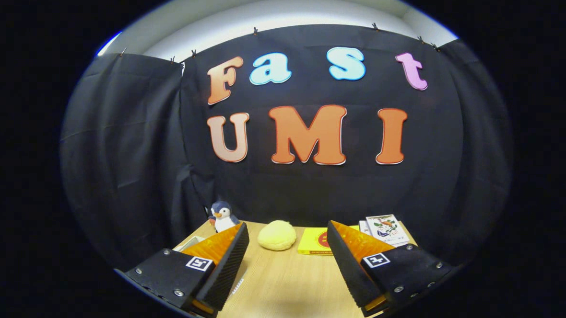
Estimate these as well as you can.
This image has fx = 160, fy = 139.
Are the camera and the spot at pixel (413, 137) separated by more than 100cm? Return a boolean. false
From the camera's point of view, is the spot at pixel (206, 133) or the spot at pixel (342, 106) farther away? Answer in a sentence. Comparing how far the spot at pixel (342, 106) and the spot at pixel (206, 133) are from the camera, the farther is the spot at pixel (206, 133).
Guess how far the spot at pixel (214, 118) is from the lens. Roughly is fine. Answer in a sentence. The spot at pixel (214, 118) is at a depth of 92cm.
